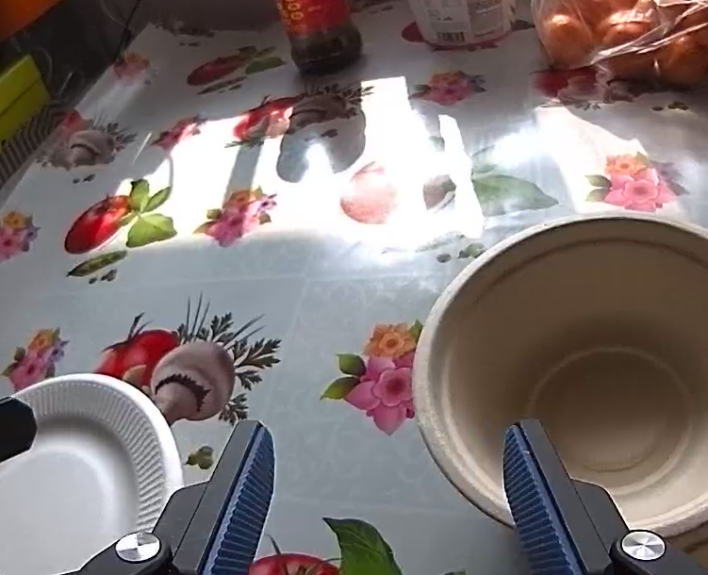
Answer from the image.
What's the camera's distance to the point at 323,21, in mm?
About 463 millimeters.
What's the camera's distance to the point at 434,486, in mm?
About 213 millimeters.
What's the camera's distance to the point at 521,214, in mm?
About 300 millimeters.
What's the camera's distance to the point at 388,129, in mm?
About 395 millimeters.
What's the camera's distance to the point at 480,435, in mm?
About 191 millimeters.
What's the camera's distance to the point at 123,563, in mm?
About 72 millimeters.
